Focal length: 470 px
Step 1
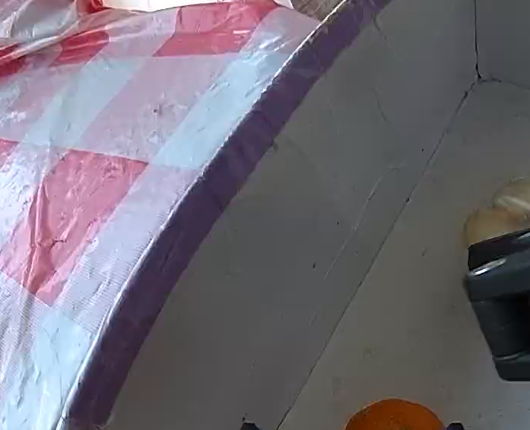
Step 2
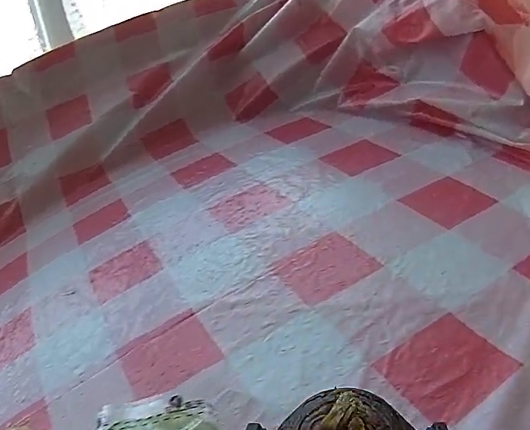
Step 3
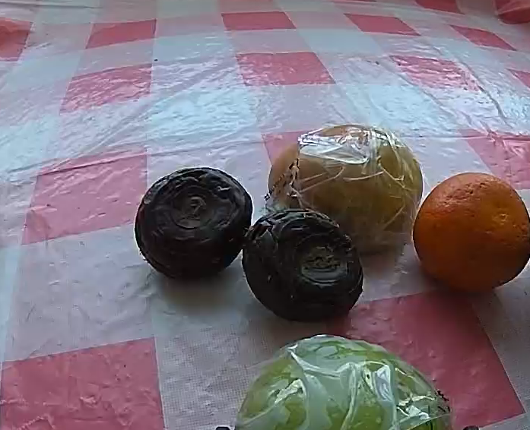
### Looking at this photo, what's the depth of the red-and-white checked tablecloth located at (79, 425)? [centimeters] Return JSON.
{"result_cm": 12.4}

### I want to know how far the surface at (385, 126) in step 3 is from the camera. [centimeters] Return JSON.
{"result_cm": 25.4}

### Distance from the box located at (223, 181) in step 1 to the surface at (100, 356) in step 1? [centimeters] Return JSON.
{"result_cm": 5.9}

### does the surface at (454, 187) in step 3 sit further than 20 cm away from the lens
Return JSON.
{"result": false}

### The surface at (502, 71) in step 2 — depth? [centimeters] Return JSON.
{"result_cm": 37.0}

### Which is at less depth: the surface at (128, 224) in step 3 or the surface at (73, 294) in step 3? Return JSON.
{"result": "surface at (73, 294) in step 3"}

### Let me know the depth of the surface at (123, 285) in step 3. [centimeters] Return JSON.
{"result_cm": 16.5}

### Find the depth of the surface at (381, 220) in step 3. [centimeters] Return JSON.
{"result_cm": 16.9}

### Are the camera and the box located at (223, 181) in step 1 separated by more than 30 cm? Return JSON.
{"result": false}

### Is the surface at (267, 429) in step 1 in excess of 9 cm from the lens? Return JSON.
{"result": true}

